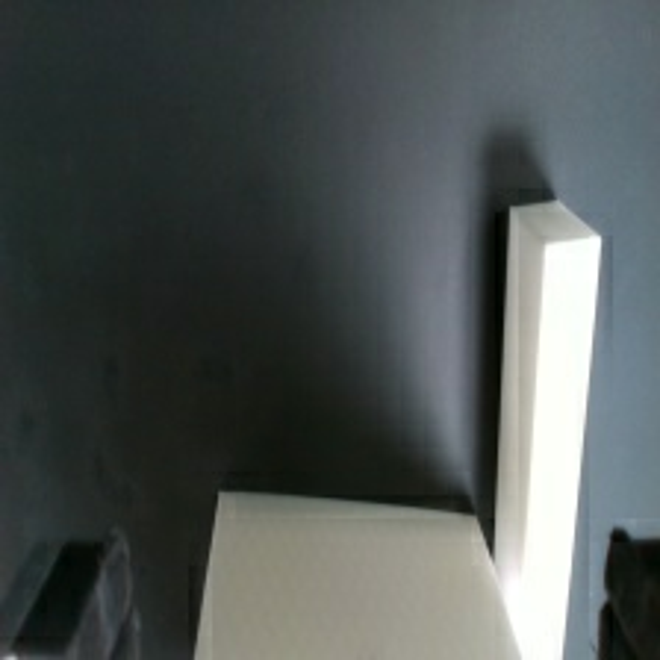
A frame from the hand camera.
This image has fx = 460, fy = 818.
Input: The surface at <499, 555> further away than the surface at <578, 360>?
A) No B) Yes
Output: B) Yes
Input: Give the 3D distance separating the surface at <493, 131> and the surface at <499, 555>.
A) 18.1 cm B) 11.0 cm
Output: B) 11.0 cm
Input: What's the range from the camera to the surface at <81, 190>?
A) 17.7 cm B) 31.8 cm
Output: A) 17.7 cm
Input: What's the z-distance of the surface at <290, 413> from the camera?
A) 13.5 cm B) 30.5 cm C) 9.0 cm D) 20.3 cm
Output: D) 20.3 cm
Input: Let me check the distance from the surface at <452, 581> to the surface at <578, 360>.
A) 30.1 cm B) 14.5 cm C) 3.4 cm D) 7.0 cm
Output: D) 7.0 cm
